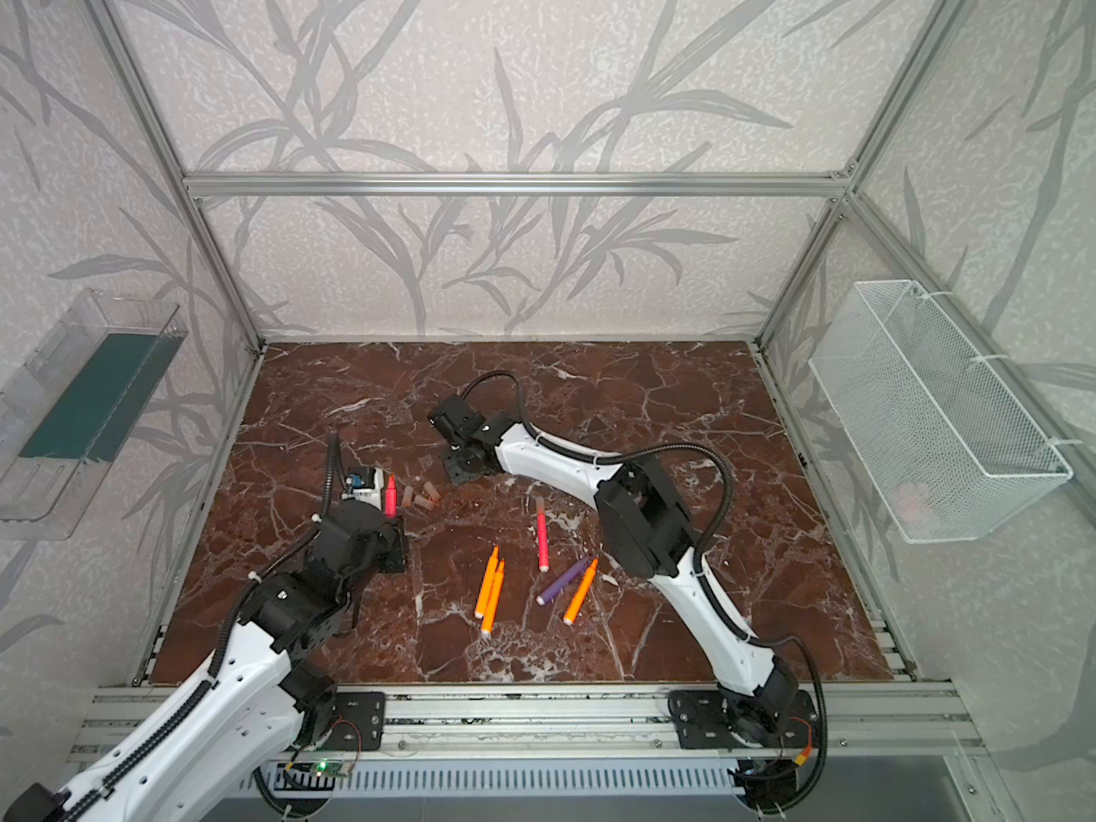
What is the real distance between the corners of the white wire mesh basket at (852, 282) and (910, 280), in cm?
9.7
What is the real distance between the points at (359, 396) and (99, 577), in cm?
52.9
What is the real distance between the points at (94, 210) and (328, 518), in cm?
59.7
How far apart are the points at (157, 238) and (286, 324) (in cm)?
35.8
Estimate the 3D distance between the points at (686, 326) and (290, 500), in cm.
94.8
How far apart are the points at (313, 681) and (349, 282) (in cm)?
77.4
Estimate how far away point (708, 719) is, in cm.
75.1
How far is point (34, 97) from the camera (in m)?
0.679
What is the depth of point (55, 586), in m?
0.713
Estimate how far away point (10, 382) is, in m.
0.643
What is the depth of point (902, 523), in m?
0.732
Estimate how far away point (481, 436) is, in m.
0.755
